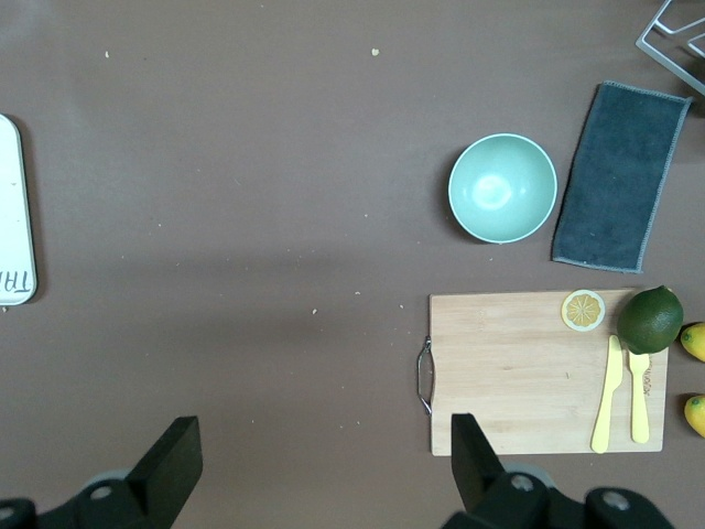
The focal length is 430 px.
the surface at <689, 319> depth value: 588 millimetres
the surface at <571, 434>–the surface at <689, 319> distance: 230 millimetres
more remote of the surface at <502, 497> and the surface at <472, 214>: the surface at <472, 214>
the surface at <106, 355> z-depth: 620 millimetres
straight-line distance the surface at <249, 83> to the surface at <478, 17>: 310 millimetres
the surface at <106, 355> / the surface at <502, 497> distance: 661 millimetres
